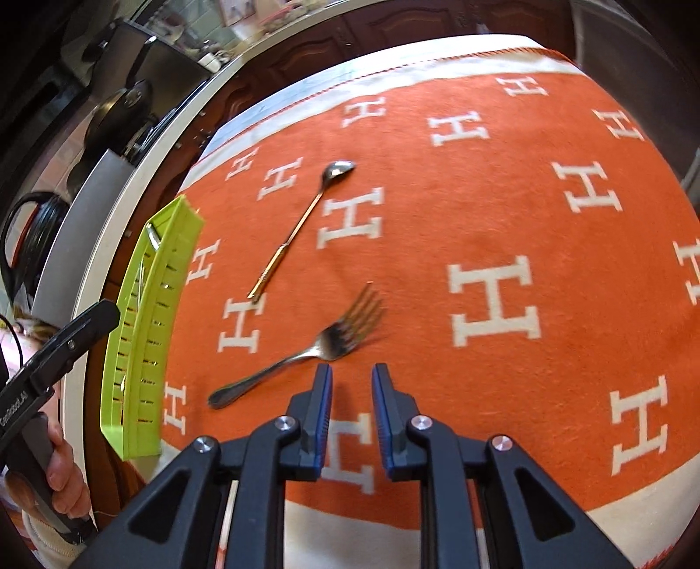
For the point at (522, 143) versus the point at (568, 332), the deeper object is the point at (522, 143).
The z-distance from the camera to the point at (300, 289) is 17.8 centimetres.
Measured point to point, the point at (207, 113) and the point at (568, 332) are 78.8 centimetres apart.
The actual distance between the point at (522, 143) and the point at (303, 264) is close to 18.9 centimetres.
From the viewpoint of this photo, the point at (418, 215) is 15.9 centimetres away.
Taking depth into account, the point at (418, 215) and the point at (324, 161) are 11.7 centimetres apart.
